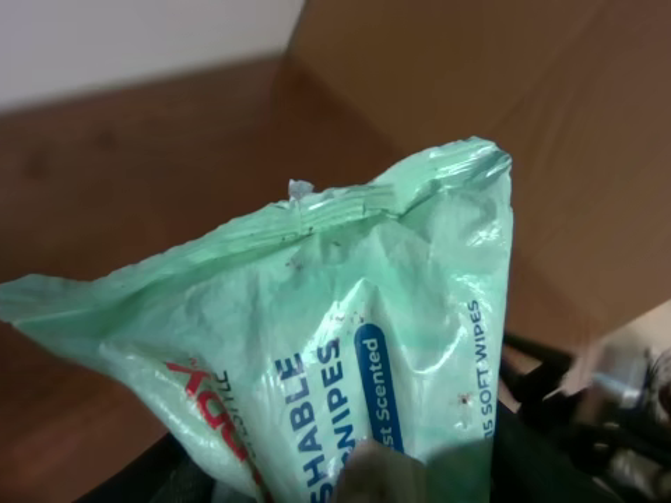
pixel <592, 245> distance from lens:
75 centimetres.
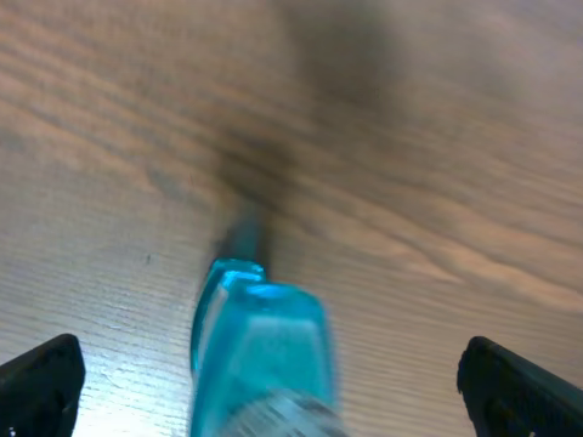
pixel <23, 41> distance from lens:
20 centimetres.
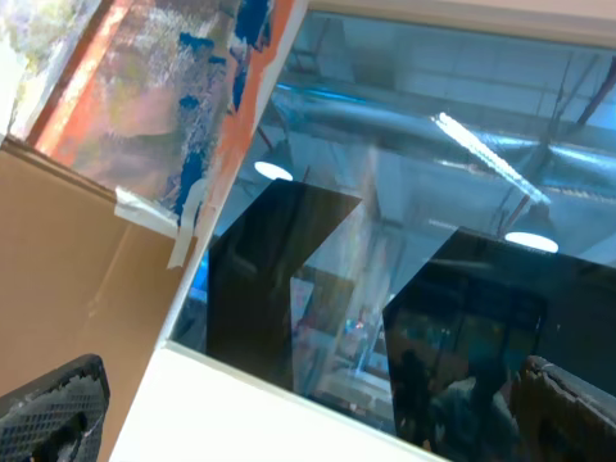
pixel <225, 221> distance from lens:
94 centimetres.
